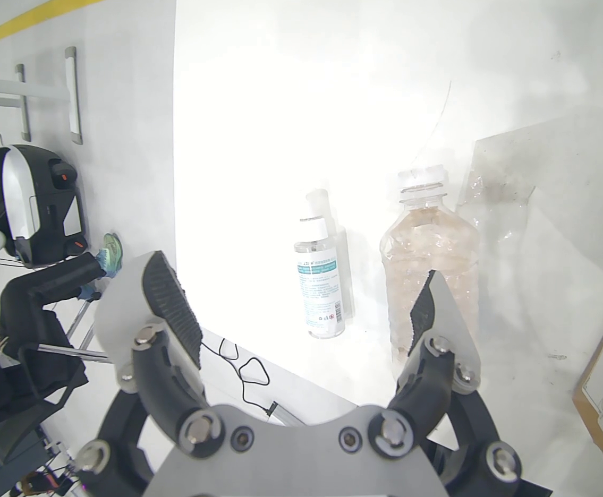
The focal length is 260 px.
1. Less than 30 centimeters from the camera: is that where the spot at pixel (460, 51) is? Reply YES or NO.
YES.
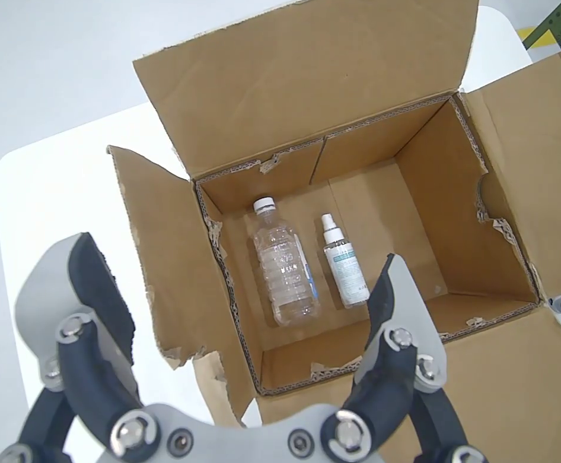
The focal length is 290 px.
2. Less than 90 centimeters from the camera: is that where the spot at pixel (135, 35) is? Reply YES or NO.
NO.
